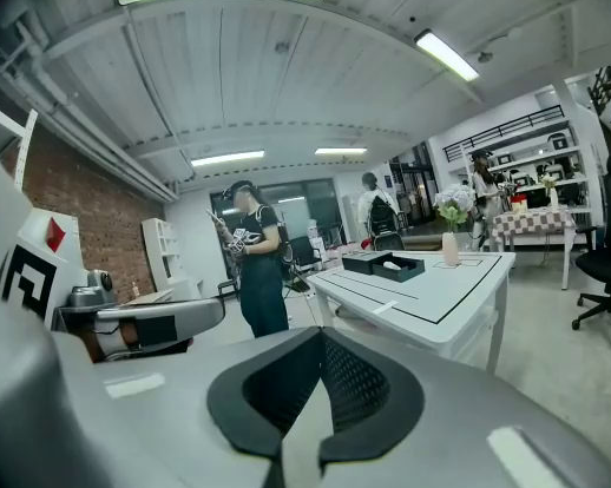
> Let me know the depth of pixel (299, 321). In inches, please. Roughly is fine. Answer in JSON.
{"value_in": 89}
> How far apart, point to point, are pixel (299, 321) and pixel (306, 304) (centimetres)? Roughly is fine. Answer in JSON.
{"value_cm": 49}
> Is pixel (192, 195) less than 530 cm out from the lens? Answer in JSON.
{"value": true}
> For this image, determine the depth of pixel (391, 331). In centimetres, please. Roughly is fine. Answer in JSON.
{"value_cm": 38}
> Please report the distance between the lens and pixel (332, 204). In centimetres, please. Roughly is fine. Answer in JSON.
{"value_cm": 507}
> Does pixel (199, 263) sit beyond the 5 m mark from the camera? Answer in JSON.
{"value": false}
